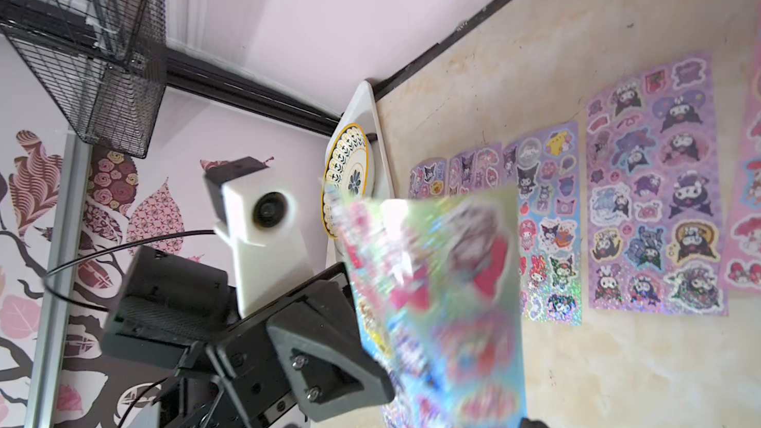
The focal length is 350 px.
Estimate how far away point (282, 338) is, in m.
0.191
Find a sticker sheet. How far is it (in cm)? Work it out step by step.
Pixel: (652, 175)
Edges: (646, 69), (658, 312)
Size in pixels = sqrt((658 - 646)^2 + (312 - 69)^2) = 243 px
Physical size: about 17.1 cm
Depth = focal length * physical size / size in pixels = 350 * 17.1 / 243 = 24.6 cm
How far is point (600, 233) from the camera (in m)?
0.282
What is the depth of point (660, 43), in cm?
26.3
